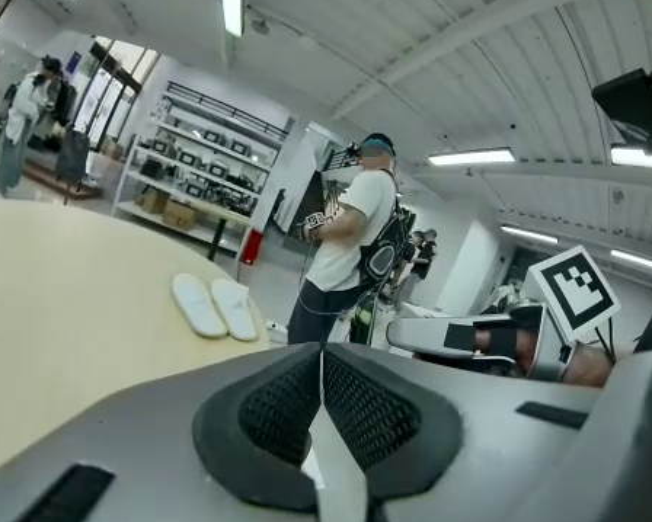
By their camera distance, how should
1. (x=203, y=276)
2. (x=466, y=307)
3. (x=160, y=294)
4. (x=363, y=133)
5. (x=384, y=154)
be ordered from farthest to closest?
(x=466, y=307) > (x=363, y=133) > (x=384, y=154) > (x=203, y=276) > (x=160, y=294)

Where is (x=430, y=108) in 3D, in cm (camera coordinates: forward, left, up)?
(224.9, -134.3, 191.0)

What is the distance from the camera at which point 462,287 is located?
4.609m

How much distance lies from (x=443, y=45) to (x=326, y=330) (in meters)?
2.229

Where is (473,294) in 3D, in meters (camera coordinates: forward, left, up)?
(4.884, -3.631, -0.892)

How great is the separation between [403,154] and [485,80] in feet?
8.728

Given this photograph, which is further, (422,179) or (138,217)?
(422,179)

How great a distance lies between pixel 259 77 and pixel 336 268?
3.750 meters

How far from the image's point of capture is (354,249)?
3.525 ft

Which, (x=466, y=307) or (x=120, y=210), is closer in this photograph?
(x=120, y=210)

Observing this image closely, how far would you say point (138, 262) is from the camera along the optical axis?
54.4cm

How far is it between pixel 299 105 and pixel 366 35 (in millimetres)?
1982

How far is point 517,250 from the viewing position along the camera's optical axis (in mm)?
5128

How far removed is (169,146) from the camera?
2502 millimetres

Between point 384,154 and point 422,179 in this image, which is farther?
point 422,179

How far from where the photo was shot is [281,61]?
2.353 meters

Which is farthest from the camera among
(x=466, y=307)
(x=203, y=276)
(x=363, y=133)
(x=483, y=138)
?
(x=466, y=307)

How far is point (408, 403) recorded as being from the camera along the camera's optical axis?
0.096m

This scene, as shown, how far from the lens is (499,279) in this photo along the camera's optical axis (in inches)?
206.52

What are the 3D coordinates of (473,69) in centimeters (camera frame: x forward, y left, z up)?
(134.4, -138.1, 171.6)

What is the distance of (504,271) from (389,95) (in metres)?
5.629

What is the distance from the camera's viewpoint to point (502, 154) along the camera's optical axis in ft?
5.877

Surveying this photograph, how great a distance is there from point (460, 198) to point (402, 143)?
2057mm
